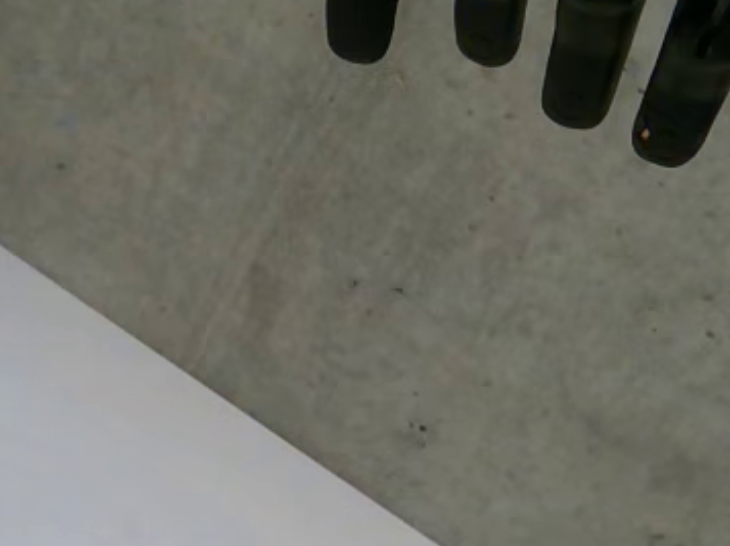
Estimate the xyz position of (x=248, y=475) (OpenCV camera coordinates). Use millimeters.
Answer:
(-89, 155, 603)

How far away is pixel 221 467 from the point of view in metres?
0.59

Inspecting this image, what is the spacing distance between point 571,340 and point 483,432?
103 mm

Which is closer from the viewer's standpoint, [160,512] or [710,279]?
[160,512]

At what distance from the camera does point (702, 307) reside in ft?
2.01

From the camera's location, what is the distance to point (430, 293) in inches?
26.36

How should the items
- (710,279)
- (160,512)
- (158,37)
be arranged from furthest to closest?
(158,37) → (710,279) → (160,512)

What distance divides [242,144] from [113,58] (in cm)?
15.3

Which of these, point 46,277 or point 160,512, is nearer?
point 160,512

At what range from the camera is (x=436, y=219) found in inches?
26.24

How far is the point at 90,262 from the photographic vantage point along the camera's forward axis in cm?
76.1

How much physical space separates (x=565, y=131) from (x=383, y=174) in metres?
0.15

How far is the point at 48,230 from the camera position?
30.45 inches

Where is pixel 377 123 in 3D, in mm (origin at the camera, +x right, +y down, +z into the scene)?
(9, -122, 679)

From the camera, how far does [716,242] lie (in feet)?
2.00

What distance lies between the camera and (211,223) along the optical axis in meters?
0.72

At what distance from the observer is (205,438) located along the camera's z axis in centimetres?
62.2

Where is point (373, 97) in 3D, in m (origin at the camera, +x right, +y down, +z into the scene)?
(0.006, -0.143, 0.679)

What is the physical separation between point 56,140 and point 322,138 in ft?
0.88

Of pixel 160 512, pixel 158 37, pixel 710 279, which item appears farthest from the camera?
pixel 158 37

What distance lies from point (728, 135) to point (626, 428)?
0.751 ft

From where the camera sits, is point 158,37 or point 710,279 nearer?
point 710,279

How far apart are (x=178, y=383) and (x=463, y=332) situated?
251 millimetres
